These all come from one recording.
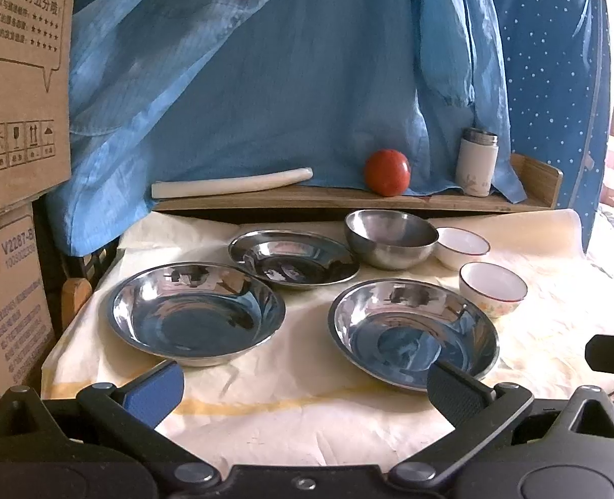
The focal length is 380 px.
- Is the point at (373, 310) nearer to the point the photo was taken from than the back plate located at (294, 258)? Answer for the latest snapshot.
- yes
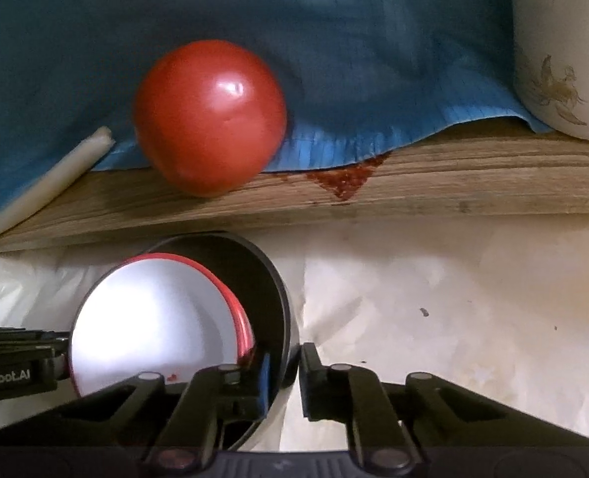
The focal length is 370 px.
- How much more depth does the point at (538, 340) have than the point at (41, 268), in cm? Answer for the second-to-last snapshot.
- 5.1 cm
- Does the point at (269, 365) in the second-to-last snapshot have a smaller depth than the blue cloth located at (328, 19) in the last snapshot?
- no
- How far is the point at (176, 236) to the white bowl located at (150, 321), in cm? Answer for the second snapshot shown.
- 4.7 cm
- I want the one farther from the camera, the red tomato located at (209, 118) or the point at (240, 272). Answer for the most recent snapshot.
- the point at (240, 272)
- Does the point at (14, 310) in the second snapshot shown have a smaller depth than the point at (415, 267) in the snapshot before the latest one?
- yes
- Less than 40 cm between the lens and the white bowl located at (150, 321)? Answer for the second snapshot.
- yes
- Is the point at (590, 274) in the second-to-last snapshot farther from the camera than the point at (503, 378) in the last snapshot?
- yes
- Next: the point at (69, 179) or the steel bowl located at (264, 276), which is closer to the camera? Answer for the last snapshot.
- the steel bowl located at (264, 276)
